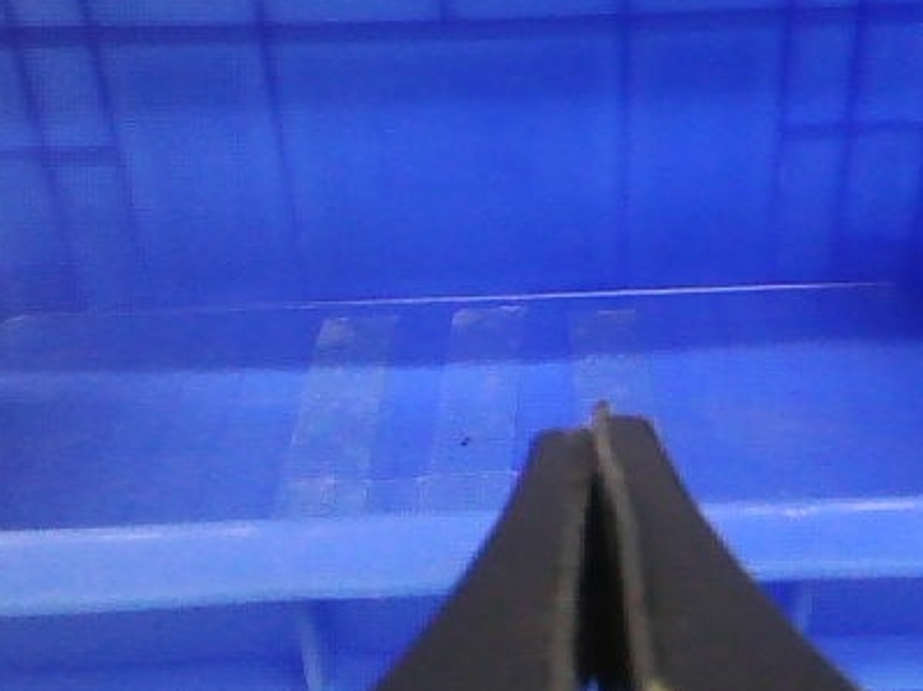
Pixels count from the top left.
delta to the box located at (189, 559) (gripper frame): Left 0.06 m; down 0.03 m; forward 0.03 m
